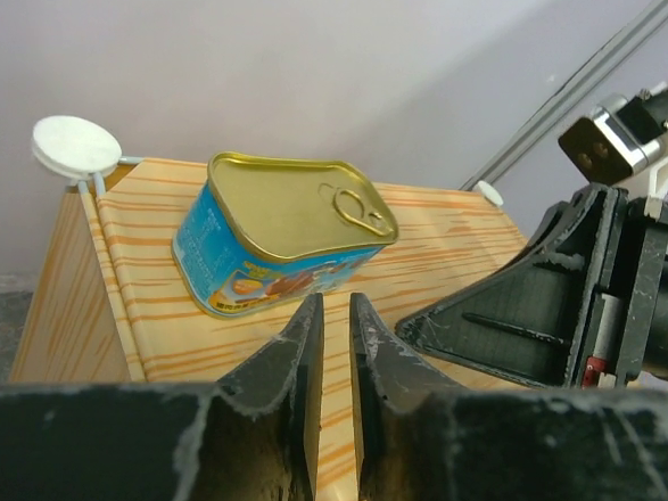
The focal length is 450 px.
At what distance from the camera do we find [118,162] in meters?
0.21

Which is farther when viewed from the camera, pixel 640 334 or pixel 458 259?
pixel 458 259

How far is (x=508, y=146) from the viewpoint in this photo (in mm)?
762

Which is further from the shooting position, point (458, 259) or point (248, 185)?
point (458, 259)

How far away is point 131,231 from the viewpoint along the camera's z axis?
19.2 centimetres

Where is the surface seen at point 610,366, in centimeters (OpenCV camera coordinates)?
(11.9, 5.0, 18.8)

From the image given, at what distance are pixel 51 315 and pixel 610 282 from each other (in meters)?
0.29

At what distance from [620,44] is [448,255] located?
1.813 ft

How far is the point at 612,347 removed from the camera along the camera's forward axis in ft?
0.62

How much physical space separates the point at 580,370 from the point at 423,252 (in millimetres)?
154

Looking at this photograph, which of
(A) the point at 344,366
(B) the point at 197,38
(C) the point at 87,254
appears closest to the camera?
(C) the point at 87,254

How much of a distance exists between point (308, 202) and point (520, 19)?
45.5cm

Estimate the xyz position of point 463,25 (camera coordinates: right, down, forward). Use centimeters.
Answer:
(13.9, -24.0, 46.5)

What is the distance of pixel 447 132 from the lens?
629 millimetres

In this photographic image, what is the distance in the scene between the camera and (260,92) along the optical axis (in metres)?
0.41

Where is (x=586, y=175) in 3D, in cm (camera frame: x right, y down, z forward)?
(14.8, -4.4, 25.5)

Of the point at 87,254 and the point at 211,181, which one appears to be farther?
the point at 87,254

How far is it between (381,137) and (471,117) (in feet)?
0.53

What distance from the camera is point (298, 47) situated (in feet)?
1.28

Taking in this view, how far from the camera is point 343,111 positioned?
0.48 meters

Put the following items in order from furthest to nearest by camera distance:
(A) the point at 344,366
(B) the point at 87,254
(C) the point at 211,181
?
(A) the point at 344,366, (B) the point at 87,254, (C) the point at 211,181

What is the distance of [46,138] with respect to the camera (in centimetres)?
19.3

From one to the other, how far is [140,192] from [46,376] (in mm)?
139
